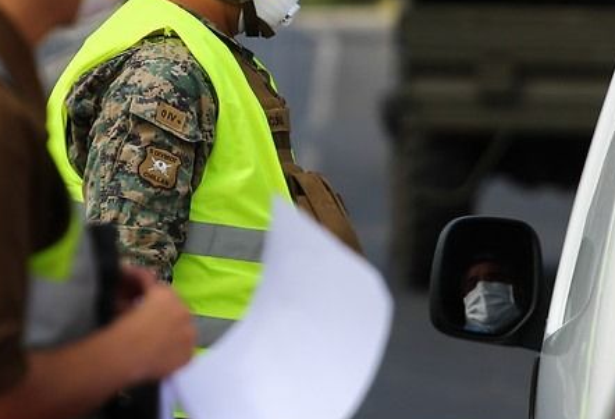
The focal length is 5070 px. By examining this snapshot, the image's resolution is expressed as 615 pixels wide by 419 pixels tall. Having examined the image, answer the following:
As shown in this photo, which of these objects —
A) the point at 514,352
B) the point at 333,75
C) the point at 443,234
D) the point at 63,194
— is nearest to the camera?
the point at 63,194

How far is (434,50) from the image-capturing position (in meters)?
25.2

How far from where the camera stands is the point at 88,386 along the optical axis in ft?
17.5

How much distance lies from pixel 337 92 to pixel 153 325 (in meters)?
62.3

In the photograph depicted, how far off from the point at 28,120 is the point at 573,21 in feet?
65.5

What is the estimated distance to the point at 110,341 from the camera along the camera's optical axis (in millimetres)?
5411

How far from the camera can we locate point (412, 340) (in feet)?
77.2

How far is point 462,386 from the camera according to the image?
21.0 meters

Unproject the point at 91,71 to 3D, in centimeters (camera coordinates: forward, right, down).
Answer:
(877, -37, -24)

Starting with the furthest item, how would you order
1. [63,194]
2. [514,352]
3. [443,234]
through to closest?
1. [514,352]
2. [443,234]
3. [63,194]

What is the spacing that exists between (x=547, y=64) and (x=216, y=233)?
16.7 meters

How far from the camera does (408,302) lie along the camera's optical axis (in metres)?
25.6

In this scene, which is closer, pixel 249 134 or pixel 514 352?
pixel 249 134

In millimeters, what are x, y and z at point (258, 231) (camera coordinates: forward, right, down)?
(8579, -84, 38)

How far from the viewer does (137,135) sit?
8296 millimetres

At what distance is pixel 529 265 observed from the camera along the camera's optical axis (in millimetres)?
7661

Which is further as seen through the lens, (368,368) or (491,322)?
(491,322)

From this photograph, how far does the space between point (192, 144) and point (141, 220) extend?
0.18 m

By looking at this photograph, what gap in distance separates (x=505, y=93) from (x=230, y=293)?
16.4m

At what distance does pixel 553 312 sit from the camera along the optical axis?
795cm

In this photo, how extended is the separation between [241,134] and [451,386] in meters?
12.5

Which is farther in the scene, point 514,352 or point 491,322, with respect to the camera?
point 514,352

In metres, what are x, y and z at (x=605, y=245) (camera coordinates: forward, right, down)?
(6.81, 0.40, 0.05)
